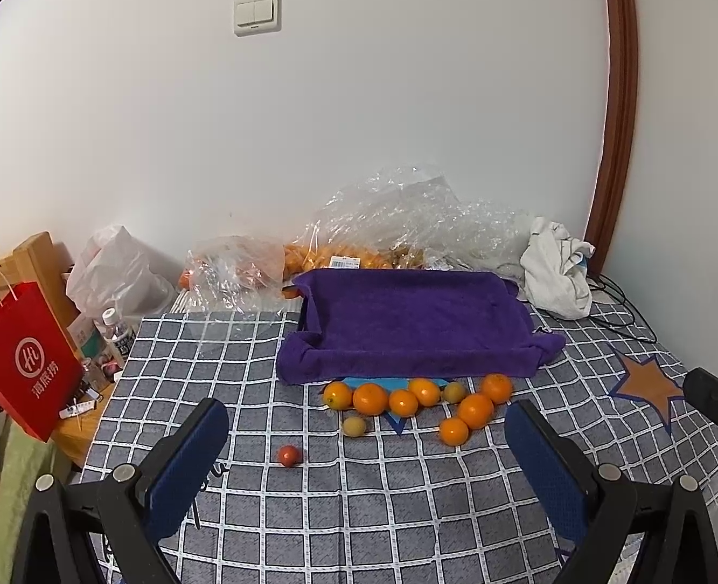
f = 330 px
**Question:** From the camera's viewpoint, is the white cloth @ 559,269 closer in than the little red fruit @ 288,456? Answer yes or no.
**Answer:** No

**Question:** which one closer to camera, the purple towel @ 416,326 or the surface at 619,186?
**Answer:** The purple towel @ 416,326

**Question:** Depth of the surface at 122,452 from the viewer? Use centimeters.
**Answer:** 28.5 cm

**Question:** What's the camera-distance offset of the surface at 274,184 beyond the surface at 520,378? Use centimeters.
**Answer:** 22.3 cm

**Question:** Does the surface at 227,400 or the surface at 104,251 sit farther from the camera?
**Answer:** The surface at 104,251

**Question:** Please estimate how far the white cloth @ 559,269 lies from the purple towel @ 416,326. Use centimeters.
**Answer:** 28.2 cm

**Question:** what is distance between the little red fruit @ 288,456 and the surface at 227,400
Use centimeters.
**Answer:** 12.1 cm

